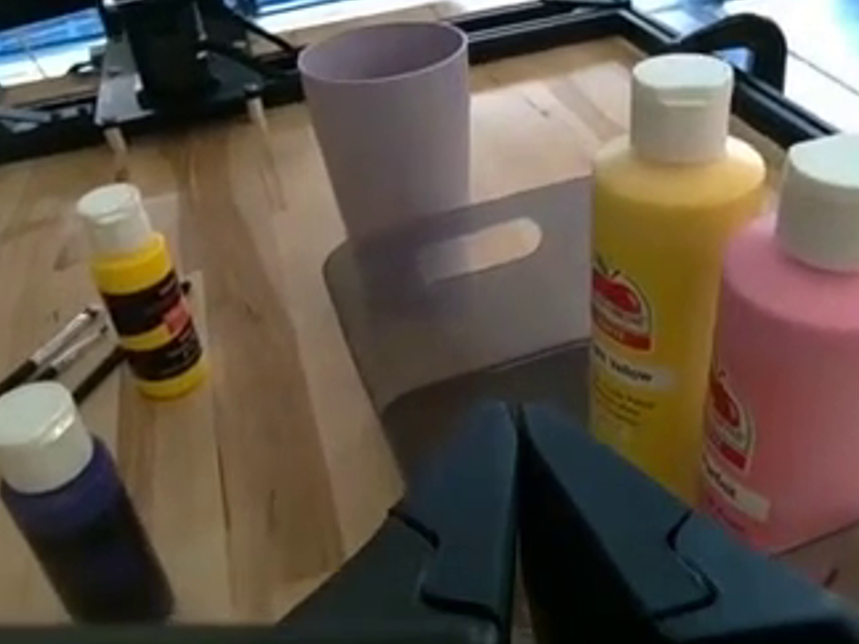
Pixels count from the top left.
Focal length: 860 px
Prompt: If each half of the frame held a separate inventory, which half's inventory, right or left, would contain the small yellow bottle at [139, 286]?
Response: left

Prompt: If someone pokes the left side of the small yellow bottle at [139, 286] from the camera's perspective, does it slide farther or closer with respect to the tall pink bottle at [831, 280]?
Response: closer

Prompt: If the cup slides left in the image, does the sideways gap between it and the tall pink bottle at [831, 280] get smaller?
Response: no

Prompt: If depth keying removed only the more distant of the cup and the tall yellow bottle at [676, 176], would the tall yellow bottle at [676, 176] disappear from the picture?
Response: no

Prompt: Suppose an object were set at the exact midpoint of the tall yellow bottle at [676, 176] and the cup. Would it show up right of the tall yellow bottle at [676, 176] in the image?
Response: no

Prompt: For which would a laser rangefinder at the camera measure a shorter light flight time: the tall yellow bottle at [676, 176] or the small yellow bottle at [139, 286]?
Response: the tall yellow bottle

